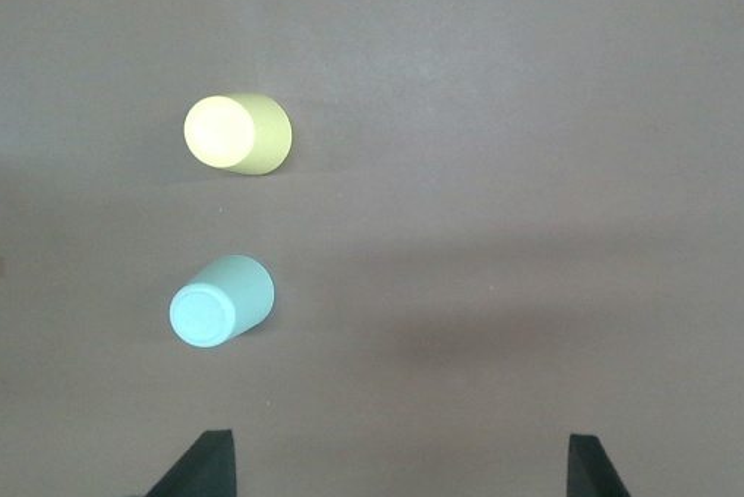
Query: does the gripper need to shift left to line up with the yellow cup at pixel (x=239, y=135)
Answer in JSON.
Result: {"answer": true}
Query: does the gripper need to shift left to line up with the mint cup at pixel (x=220, y=302)
Answer in JSON.
Result: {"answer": true}
Query: How far is the mint cup at pixel (x=220, y=302) in front of your fingers, counting only the direction they point, in centimeters? A rough figure will do. Answer in JSON.
Result: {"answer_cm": 30}
Query: How much higher or lower than the tool line is the yellow cup at pixel (x=239, y=135), as seen by the wrist camera, in centimeters? A rough figure will do. Answer in JSON. Use signs: + is up.
Result: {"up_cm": 11}
Query: How much more must the gripper move forward for its fingers to be level with the yellow cup at pixel (x=239, y=135), in centimeters? A rough figure will do. Answer in JSON.
Result: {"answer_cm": 30}
